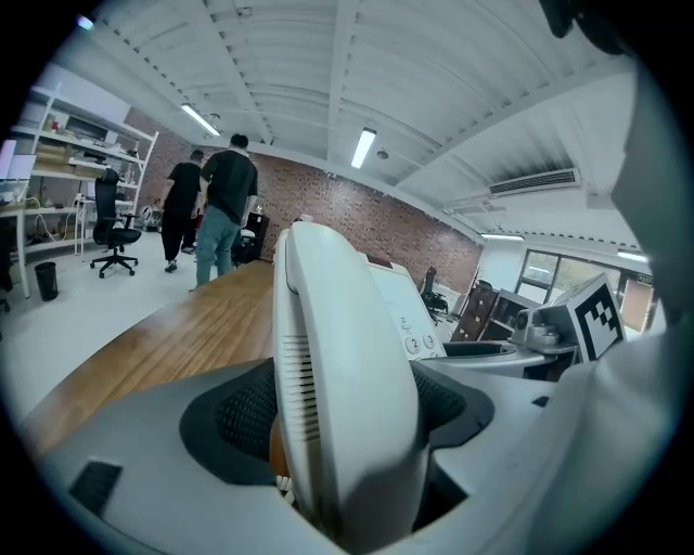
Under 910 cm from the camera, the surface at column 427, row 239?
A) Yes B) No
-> A
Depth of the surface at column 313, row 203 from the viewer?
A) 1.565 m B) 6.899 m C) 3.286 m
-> C
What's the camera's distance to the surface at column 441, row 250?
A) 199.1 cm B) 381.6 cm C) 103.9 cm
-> B
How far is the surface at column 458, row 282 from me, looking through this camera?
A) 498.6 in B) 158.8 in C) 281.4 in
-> B
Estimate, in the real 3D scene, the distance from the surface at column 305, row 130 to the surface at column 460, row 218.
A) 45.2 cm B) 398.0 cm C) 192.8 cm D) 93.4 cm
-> B
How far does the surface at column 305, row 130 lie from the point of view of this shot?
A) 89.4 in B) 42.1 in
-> A
